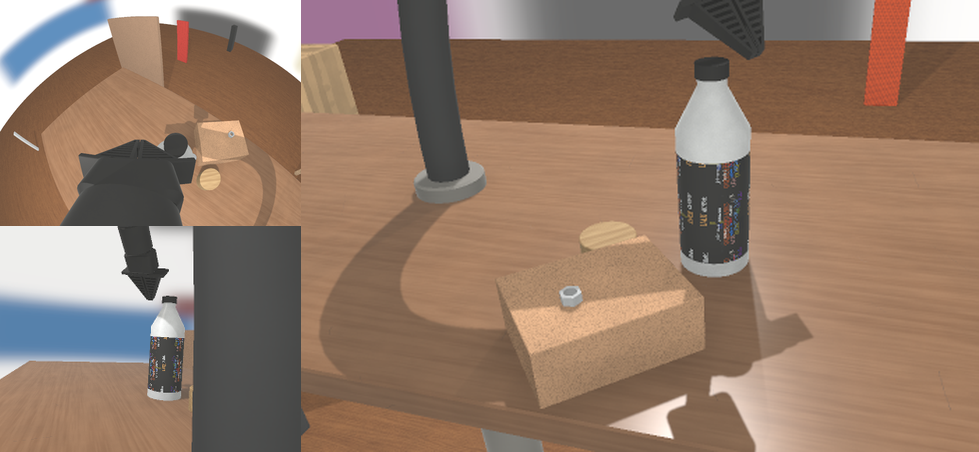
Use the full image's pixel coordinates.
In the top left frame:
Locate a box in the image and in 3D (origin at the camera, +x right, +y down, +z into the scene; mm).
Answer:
(219,143), at (179, 77, 274)

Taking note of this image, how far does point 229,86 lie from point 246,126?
2.544 feet

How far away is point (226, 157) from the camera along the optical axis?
24.7 cm

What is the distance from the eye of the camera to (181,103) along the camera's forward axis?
433 millimetres

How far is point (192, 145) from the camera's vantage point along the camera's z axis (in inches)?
13.22

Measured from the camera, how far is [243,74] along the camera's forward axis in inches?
73.30

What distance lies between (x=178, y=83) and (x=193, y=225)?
1838 mm

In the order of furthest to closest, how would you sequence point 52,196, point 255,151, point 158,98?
point 52,196 → point 158,98 → point 255,151

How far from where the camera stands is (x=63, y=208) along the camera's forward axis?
87.1cm

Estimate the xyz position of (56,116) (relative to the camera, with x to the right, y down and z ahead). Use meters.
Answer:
(-1.730, 0.065, 1.776)

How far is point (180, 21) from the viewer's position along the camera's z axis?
1.594m

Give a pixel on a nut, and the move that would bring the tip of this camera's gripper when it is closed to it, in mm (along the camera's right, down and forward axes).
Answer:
[232,133], offset (237, 17, 128)

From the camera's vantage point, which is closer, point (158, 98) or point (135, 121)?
point (135, 121)

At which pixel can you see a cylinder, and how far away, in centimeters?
(208, 179), 23.9 centimeters

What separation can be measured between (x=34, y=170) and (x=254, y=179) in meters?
2.505

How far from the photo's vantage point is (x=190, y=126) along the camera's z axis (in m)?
0.374

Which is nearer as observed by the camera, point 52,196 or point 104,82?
point 104,82

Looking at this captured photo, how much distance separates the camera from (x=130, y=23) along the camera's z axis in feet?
3.297

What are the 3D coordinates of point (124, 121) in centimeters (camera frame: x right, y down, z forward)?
(-9.3, 3.0, 41.7)

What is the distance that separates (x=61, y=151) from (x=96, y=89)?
0.328 m
